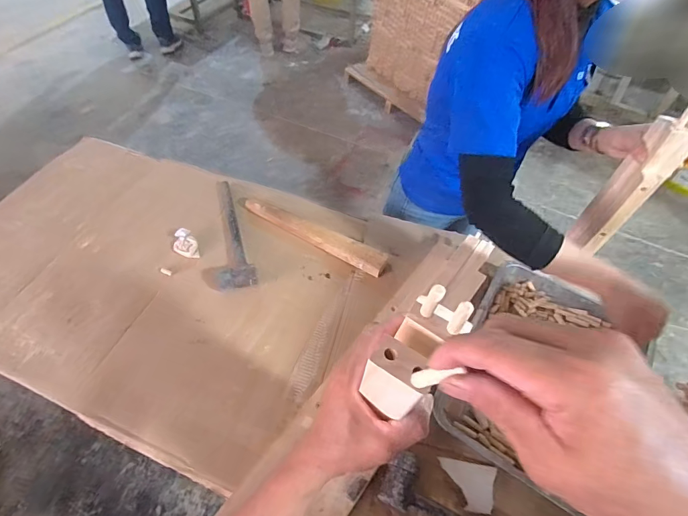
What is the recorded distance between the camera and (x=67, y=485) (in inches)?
49.13

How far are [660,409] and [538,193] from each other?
2.30 meters

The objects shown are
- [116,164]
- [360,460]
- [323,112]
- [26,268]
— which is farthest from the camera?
[323,112]

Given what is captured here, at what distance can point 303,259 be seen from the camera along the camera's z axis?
2.785ft

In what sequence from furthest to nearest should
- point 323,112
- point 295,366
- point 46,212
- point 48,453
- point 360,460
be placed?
1. point 323,112
2. point 48,453
3. point 46,212
4. point 295,366
5. point 360,460

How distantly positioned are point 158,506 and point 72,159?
1.11 meters

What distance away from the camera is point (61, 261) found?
823 millimetres

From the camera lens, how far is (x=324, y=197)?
2030 mm

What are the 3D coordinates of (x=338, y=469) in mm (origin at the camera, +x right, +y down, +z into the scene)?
(-6, 185, 340)

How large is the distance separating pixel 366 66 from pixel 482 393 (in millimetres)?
2709

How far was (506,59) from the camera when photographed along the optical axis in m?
0.63

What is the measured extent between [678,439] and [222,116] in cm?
253.7

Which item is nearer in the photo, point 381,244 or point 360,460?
point 360,460

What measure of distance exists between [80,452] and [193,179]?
3.532 feet

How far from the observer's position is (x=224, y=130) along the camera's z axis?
7.483ft

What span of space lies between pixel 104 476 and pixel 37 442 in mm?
294

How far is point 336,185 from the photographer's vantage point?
2.10 m

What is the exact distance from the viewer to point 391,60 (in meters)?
2.42

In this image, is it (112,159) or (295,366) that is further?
(112,159)

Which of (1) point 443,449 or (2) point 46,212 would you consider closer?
(1) point 443,449

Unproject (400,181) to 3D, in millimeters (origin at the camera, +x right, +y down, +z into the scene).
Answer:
(142, -197, 1012)

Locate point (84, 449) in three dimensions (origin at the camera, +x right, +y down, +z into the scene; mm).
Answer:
(-910, 672, 1299)

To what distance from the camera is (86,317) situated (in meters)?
0.74
